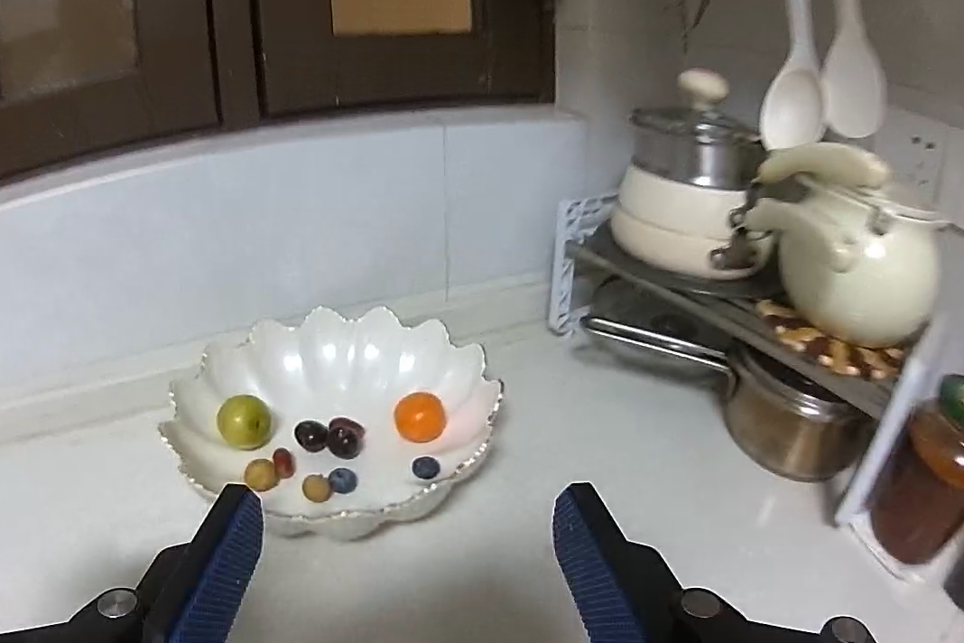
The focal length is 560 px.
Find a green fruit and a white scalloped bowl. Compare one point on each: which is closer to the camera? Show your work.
Green fruit: at (242, 420), depth ≈ 46.0 cm
White scalloped bowl: at (332, 367), depth ≈ 56.1 cm
Comparison: 46.0 < 56.1
Closer: green fruit
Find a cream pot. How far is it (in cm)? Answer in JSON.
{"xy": [878, 232], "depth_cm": 30.3}
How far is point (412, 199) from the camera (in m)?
0.57
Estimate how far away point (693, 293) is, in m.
0.45
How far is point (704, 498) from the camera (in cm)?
40.9
